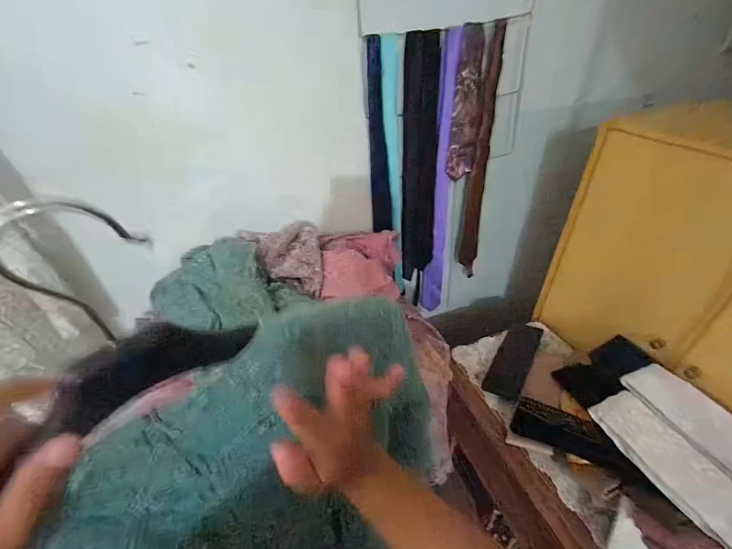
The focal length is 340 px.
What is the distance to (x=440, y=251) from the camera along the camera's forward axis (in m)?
1.107

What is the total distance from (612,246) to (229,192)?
106.6 centimetres

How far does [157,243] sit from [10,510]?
823mm

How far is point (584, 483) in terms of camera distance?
649 millimetres

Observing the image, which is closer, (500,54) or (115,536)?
(115,536)

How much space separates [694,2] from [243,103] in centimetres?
110.2

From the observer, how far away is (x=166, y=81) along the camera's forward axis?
812 millimetres

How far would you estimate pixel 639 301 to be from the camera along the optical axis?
866mm

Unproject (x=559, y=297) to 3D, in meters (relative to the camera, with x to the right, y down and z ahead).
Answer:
(0.616, 0.074, 1.065)

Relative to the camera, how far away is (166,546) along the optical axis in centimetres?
27.2

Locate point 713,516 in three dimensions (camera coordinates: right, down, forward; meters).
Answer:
(0.526, 0.366, 0.507)

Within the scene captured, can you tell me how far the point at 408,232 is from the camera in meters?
1.029

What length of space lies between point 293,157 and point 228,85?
244mm

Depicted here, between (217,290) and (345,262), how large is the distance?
0.308 metres

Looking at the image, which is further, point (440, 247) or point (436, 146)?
point (440, 247)

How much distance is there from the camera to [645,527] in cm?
56.3

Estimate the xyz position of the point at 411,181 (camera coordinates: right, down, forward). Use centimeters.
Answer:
(12.8, -26.1, 93.8)

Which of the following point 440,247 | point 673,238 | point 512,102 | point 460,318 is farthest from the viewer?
point 460,318

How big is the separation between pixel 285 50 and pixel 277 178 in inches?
13.66

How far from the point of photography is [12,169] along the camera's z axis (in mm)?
619

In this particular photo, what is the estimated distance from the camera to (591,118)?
1030mm

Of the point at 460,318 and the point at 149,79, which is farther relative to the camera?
the point at 460,318

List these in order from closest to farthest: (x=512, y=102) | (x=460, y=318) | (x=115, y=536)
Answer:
(x=115, y=536) < (x=512, y=102) < (x=460, y=318)
